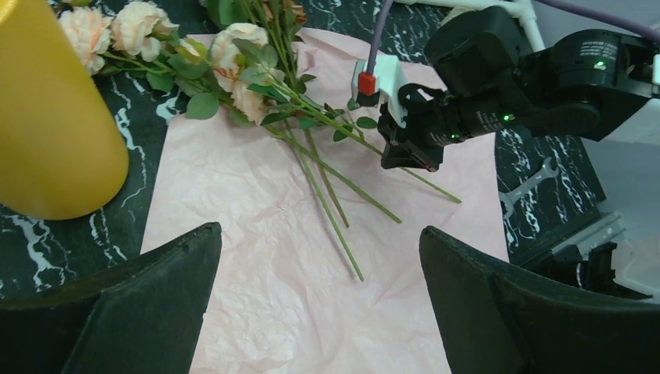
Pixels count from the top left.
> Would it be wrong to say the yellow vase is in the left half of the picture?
No
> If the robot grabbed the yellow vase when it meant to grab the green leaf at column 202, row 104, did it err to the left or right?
Left
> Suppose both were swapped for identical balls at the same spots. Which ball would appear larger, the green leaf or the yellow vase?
The yellow vase
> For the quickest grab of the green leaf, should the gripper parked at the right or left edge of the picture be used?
Left
